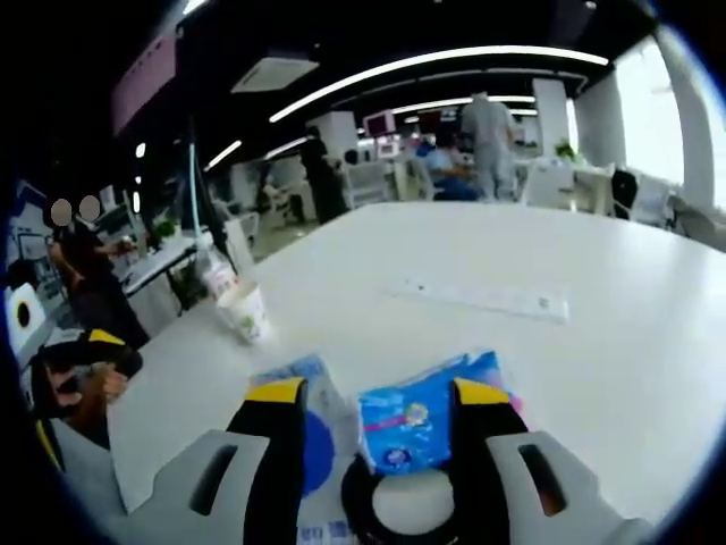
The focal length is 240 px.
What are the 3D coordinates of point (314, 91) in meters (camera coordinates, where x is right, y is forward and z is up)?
(-1.107, 3.357, 3.401)

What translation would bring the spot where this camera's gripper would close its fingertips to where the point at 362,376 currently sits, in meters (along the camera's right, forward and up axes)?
(-0.026, 0.129, -0.058)

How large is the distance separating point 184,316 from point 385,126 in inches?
129.11

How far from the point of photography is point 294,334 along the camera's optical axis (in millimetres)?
344

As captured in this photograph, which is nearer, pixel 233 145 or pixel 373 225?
pixel 373 225

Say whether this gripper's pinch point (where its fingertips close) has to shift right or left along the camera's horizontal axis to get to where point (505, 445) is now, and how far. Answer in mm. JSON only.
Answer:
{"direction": "right", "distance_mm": 29}

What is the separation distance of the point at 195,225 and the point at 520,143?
5533 mm

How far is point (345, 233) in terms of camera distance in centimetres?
73.7

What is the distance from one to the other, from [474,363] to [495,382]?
0.026 metres

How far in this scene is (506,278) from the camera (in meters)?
0.365

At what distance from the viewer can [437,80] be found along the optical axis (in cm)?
382.2

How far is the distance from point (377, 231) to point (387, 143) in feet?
9.874

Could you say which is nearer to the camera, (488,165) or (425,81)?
(488,165)

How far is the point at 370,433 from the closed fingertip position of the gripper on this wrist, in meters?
0.076

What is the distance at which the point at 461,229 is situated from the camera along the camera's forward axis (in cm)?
59.5

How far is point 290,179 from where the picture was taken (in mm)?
4383

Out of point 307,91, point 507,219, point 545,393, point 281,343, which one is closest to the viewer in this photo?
point 545,393

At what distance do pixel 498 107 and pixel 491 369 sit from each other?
8.234 feet

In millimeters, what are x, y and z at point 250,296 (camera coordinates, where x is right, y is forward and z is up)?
(-175, 305, -29)

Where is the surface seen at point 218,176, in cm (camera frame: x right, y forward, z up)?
(-327.2, 392.7, 208.4)

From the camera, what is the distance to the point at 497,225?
0.582 metres

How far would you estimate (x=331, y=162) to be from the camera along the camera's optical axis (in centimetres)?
323.5

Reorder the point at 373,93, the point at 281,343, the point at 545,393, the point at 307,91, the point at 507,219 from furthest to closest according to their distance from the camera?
the point at 373,93
the point at 307,91
the point at 507,219
the point at 281,343
the point at 545,393

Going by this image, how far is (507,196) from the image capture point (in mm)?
2162

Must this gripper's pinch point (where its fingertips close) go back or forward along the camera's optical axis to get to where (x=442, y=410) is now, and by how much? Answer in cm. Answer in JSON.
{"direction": "forward", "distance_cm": 4.4}

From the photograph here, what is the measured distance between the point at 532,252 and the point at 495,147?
6.882ft

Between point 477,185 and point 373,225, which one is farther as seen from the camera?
point 477,185
